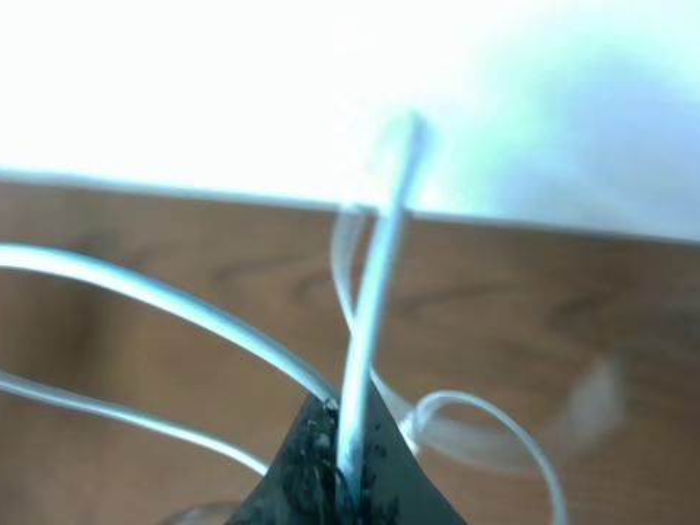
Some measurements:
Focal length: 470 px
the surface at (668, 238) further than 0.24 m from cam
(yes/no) yes
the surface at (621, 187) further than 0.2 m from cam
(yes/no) yes
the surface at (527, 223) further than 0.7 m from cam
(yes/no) no
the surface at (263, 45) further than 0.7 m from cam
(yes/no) no
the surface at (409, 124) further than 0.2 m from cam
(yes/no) yes
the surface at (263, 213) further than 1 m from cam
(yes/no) no
